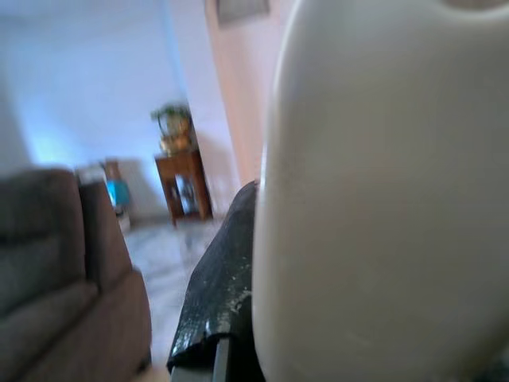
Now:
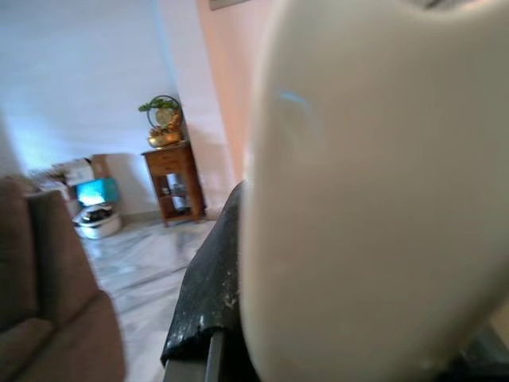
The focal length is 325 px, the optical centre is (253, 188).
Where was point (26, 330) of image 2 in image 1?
[80, 289]
